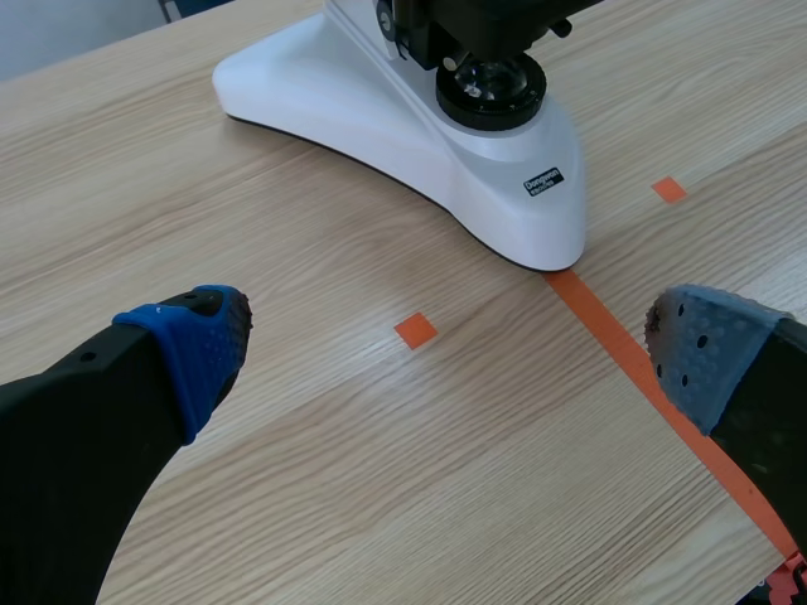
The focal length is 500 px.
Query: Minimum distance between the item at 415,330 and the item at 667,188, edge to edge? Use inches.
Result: 7.7 inches.
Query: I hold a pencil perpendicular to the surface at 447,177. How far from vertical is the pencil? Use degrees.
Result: 78 degrees.
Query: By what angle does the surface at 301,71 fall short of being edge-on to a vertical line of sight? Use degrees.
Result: 70 degrees.
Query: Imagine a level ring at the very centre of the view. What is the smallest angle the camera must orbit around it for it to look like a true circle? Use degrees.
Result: 29 degrees.
